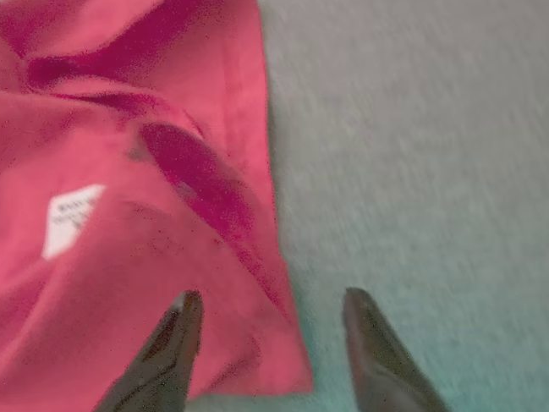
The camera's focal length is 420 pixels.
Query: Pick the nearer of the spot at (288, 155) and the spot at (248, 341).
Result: the spot at (248, 341)
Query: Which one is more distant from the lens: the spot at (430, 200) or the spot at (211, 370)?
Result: the spot at (430, 200)
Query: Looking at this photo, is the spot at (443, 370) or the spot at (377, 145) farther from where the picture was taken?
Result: the spot at (377, 145)
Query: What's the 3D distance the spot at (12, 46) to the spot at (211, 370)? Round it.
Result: about 7 in
